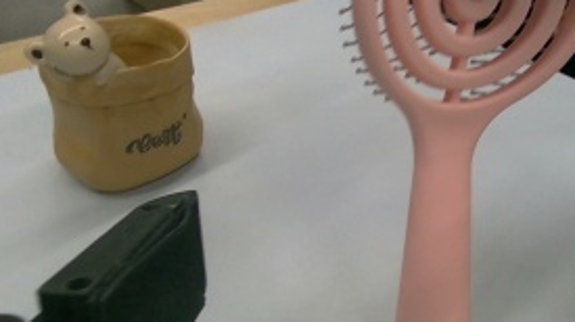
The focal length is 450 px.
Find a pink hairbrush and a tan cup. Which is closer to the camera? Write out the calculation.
Pink hairbrush: at (469, 34), depth ≈ 12.3 cm
Tan cup: at (128, 124), depth ≈ 24.0 cm
Depths: 12.3 < 24.0
Closer to the camera: pink hairbrush
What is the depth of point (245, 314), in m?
0.220
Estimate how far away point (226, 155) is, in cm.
30.6
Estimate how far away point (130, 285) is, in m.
0.068
